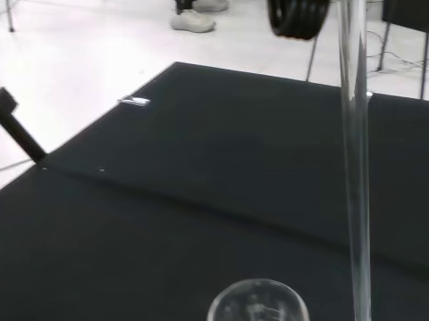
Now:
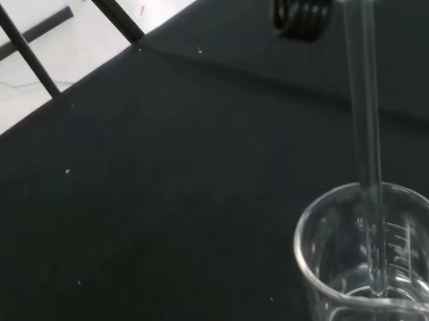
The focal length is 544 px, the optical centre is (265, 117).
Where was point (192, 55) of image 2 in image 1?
[97, 174]
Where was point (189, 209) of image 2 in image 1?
[105, 311]
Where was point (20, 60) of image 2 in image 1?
out of view
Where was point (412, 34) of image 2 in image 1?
[276, 157]
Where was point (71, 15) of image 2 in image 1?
out of view
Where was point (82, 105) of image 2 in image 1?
out of view
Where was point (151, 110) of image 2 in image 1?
[62, 225]
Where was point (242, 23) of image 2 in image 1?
[138, 145]
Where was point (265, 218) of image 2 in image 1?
[171, 314]
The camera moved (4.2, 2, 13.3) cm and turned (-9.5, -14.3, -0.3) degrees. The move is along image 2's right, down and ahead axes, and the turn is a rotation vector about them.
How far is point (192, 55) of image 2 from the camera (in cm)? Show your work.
Same point in image 1: (97, 174)
Lens distortion: small
With the camera's turn undone = (97, 174) rotated by (9.5, 14.3, 0.3) degrees = (238, 82)
Shift in x = 238 - 192 = 46 px
Pixels from centre = 238 - 265 = -27 px
Depth = (focal length · move right - pixels from centre · move ahead) / shift = (544 · 4.2 - (-27) · 13.3) / 46 = (2284.8 - (-359.1)) / 46 = 2643.9 / 46 = 57.5 cm
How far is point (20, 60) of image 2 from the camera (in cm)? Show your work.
Same point in image 1: out of view, so can't triangulate
Depth ≈ 225.5 cm
